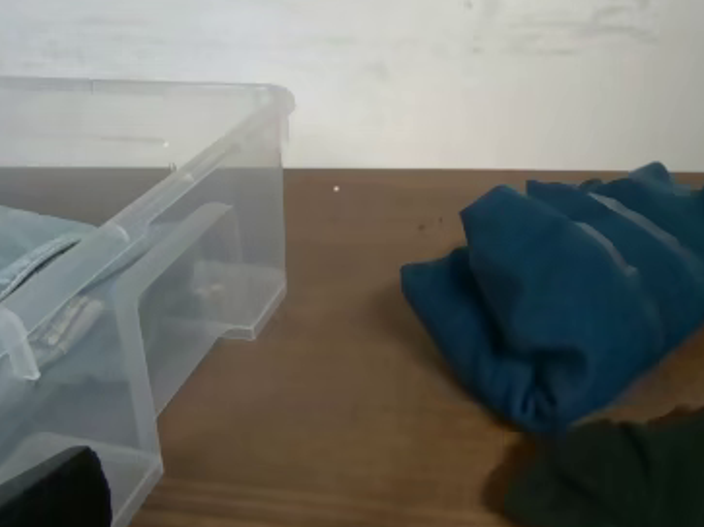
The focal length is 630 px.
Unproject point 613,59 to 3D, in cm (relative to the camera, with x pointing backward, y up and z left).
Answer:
(-53.2, 18.0, -23.1)

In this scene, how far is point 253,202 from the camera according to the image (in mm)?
380

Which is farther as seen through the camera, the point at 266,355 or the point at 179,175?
the point at 266,355

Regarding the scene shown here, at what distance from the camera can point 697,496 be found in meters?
0.240

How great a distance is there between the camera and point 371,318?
412mm

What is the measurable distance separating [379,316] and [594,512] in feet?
0.637

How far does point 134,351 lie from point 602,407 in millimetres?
219

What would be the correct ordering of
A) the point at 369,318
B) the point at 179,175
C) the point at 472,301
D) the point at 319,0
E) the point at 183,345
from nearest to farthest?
1. the point at 179,175
2. the point at 472,301
3. the point at 183,345
4. the point at 369,318
5. the point at 319,0

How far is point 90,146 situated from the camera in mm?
442

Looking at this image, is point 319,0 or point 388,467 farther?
point 319,0

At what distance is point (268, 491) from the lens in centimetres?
30.1

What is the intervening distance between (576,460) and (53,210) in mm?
399

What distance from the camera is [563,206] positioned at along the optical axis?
1.187 ft

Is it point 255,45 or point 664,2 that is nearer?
point 664,2

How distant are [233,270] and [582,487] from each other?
0.745ft

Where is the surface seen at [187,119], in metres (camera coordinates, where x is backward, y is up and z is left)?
(-0.410, 0.092, 0.104)

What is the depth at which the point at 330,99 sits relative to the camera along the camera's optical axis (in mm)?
599

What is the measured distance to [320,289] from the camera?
0.446 metres

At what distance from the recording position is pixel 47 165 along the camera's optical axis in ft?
1.508

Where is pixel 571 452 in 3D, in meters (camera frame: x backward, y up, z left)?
(-0.262, -0.081, -0.094)

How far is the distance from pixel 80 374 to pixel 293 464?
0.110 metres

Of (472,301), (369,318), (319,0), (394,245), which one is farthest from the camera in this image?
(319,0)

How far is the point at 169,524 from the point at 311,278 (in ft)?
0.680
